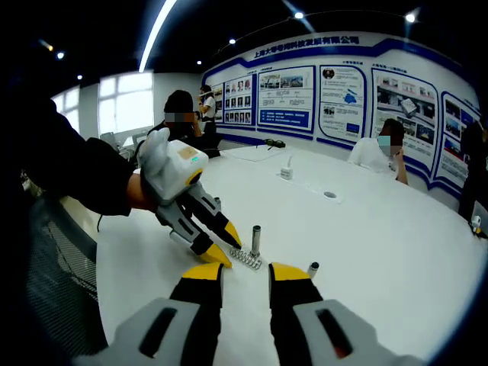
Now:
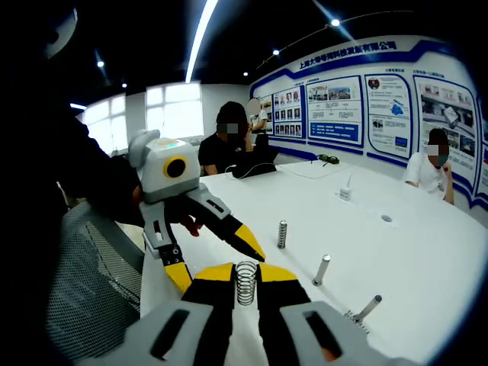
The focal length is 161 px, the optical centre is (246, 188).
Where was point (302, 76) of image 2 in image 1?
[255, 65]
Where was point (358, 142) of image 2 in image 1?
[308, 128]
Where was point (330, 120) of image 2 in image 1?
[280, 107]
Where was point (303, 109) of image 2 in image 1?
[254, 97]
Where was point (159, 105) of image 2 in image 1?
[112, 96]
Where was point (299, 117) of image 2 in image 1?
[249, 105]
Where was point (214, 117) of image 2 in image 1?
[162, 106]
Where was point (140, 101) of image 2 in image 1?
[93, 93]
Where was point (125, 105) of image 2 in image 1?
[78, 98]
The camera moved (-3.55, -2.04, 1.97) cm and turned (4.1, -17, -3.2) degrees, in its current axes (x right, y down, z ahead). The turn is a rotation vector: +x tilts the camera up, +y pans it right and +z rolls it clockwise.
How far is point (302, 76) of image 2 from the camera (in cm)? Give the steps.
In image 1: (255, 65)
Lens distortion: too large to triangulate
Depth ≈ 241.2 cm
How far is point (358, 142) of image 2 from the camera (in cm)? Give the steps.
In image 1: (308, 128)
Lens distortion: too large to triangulate
Depth ≈ 181.3 cm
